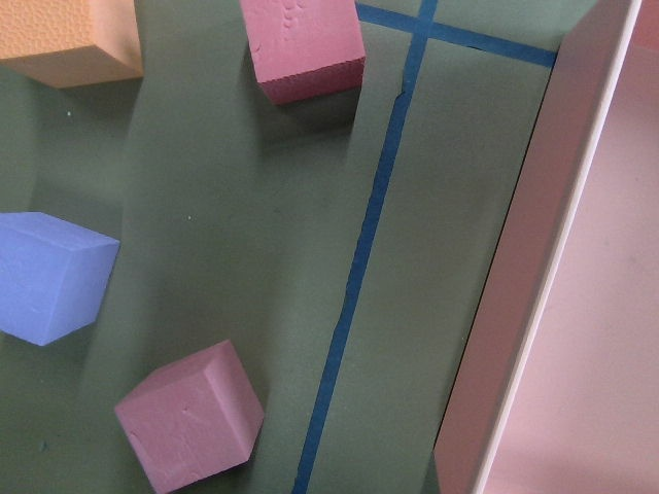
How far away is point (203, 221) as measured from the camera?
32.0 cm

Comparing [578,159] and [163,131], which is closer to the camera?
[578,159]

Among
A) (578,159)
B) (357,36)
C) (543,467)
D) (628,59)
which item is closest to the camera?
(578,159)

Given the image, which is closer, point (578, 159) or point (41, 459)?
point (578, 159)

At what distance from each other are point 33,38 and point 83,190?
10.0 cm

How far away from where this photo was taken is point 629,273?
312mm

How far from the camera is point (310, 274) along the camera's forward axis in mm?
321

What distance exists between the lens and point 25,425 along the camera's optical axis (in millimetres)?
338

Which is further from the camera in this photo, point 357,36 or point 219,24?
point 219,24

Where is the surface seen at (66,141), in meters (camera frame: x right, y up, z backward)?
(-0.177, 0.070, -0.319)

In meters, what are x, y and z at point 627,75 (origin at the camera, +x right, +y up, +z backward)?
(0.189, 0.108, -0.302)

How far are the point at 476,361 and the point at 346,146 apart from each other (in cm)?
15.8

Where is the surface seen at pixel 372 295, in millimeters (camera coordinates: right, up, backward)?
(28, -34, -321)

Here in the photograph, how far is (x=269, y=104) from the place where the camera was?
312 mm

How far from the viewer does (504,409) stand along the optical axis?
22.3 centimetres

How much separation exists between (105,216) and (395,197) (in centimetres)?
19.6

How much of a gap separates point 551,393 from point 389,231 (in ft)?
0.509

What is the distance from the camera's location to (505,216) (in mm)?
314

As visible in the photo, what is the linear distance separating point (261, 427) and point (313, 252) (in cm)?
12.8

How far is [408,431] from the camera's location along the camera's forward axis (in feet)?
1.076

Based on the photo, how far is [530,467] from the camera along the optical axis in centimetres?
32.6

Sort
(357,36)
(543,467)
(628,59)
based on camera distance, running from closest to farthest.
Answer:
1. (357,36)
2. (628,59)
3. (543,467)

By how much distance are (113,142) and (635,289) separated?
360 millimetres
